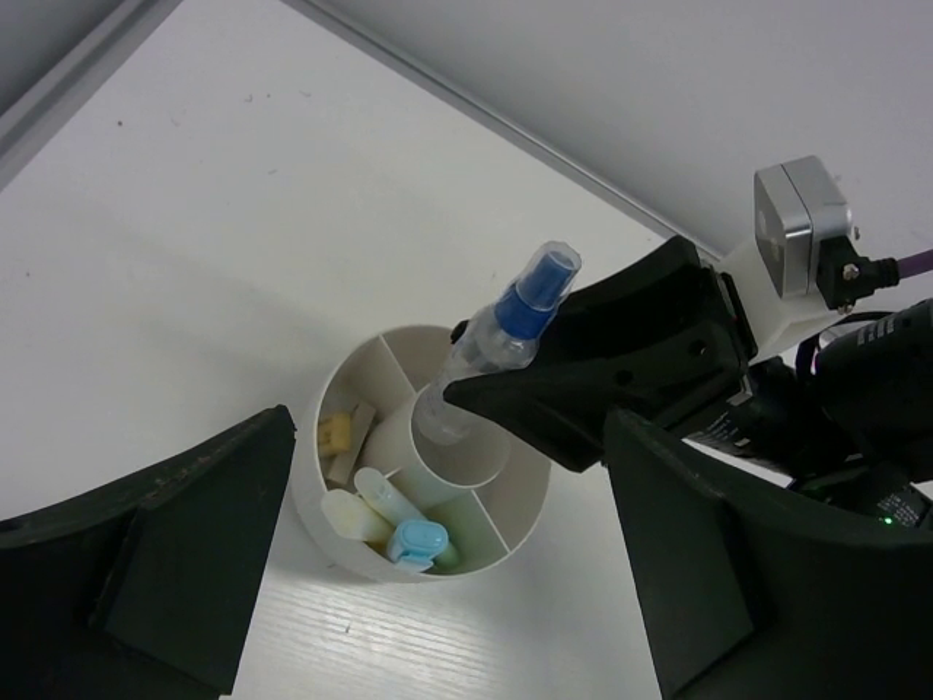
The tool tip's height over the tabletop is 25.3 centimetres.
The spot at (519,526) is 8.4 centimetres above the tabletop.
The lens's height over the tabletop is 38.2 centimetres.
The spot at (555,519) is 0.0 centimetres above the tabletop.
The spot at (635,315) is 20.5 centimetres above the tabletop.
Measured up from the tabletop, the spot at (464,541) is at 7.1 centimetres.
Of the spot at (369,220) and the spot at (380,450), the spot at (380,450) is higher.
